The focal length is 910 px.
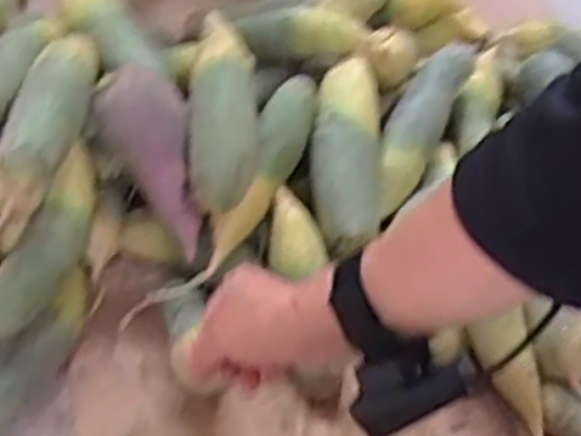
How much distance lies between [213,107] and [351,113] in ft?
0.489

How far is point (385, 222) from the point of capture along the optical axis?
0.884 m

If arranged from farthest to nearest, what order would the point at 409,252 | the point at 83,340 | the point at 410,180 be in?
the point at 410,180 → the point at 83,340 → the point at 409,252

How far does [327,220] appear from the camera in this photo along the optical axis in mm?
820

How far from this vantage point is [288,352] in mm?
562

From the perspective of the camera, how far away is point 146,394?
782mm

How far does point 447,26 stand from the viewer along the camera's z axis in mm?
1155

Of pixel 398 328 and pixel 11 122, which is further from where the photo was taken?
pixel 11 122

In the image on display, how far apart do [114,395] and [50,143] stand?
8.87 inches

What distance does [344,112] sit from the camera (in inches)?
34.38

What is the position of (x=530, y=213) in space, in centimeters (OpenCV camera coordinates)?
(10.2, -0.2, 39.4)

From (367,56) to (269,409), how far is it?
1.179ft

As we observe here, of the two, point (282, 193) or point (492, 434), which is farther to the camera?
point (282, 193)

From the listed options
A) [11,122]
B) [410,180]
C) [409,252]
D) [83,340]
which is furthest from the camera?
[410,180]

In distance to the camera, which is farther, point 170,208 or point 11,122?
point 170,208

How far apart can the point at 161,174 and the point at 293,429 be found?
259 mm

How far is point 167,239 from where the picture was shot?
0.896m

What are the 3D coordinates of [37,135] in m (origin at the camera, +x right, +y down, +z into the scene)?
(-0.199, -0.065, 0.711)

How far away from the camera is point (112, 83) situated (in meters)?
0.793

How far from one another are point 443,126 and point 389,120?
0.066 meters

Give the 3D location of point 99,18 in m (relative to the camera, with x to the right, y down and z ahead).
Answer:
(-0.188, -0.196, 0.894)

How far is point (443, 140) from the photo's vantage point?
3.050 feet

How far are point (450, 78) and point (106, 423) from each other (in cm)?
48.3
